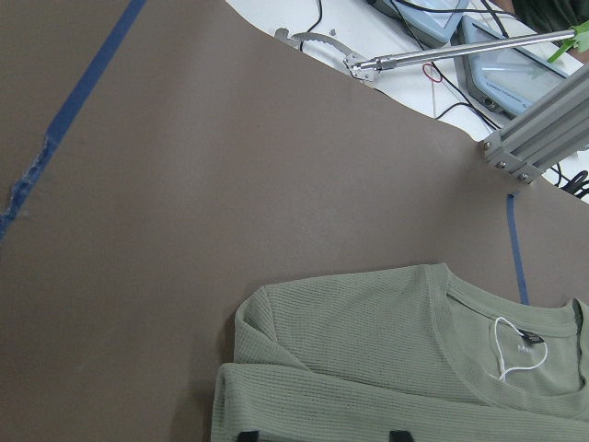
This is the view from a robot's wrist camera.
Report the depth value at pixel x=198, y=293. I need it in millimetres.
Answer:
The depth is 256 mm.
Please compare pixel x=163, y=427 and pixel x=490, y=425 and say which is nearer to the camera.
Answer:
Pixel x=163, y=427 is closer.
Give the depth of pixel x=485, y=210 relative to the camera. I need it in millimetres.
Answer:
Somewhere near 426 mm.
Tell me how far into the scene pixel x=366, y=109 sits, measured from the camera. I need it in millimetres.
Answer:
Approximately 416 mm.
What's nearer the camera in this picture, pixel x=77, y=30 or pixel x=2, y=180?
Answer:
Pixel x=2, y=180 is closer.
dist pixel x=366, y=109 to pixel x=198, y=293? I need it in millimetres.
Answer:
Straight line: 255 mm.
